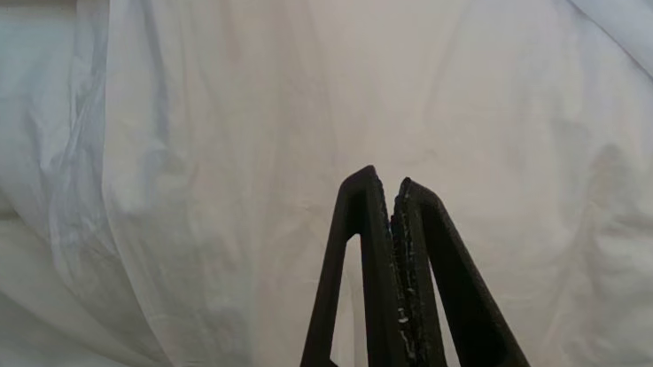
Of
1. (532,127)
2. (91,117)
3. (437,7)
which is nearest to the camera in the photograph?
(91,117)

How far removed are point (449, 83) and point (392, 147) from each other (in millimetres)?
55

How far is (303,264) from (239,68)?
0.086m

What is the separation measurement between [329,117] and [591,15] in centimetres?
19.9

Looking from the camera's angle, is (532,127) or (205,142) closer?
(205,142)

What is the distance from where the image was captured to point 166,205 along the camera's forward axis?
0.229m

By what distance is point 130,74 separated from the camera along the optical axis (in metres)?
0.234

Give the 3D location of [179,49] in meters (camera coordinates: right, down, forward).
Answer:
(-0.056, -0.051, 0.225)

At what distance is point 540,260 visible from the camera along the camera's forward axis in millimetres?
298

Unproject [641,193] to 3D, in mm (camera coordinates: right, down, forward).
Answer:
(168, 5, 298)

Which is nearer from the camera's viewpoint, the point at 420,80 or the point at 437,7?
the point at 420,80

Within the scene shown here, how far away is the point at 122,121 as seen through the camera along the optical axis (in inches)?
9.25

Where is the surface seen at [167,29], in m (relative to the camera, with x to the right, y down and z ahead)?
(-0.061, -0.058, 0.225)

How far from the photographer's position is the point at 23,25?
352 millimetres

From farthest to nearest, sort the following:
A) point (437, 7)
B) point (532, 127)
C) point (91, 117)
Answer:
1. point (437, 7)
2. point (532, 127)
3. point (91, 117)

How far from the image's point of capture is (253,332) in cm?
24.0

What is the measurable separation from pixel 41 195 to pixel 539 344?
28.7 centimetres

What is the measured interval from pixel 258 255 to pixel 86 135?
105 millimetres

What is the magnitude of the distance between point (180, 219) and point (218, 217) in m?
0.015

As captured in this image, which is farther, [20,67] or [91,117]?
[20,67]

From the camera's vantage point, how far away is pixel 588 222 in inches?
11.84

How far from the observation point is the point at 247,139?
9.14 inches

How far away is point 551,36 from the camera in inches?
13.81
